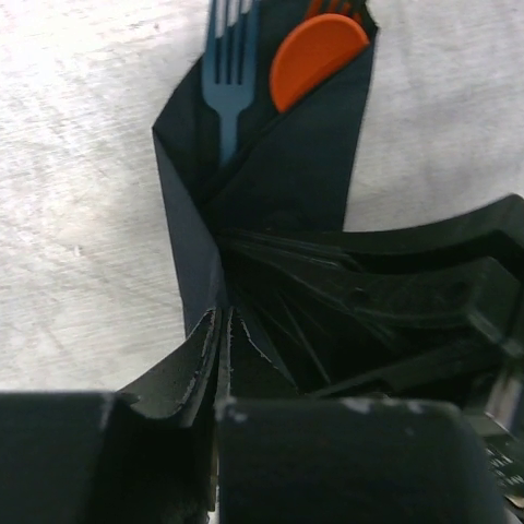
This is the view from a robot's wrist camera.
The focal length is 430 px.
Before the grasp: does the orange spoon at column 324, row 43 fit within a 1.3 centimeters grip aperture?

No.

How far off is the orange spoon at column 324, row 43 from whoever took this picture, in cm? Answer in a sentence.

The orange spoon at column 324, row 43 appears at a camera distance of 16.6 centimeters.

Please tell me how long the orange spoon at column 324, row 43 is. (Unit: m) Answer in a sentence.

Taking its longest dimension, the orange spoon at column 324, row 43 measures about 0.039 meters.

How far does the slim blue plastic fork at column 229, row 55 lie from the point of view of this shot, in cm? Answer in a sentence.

From where the picture was taken, the slim blue plastic fork at column 229, row 55 is about 17.8 centimeters away.

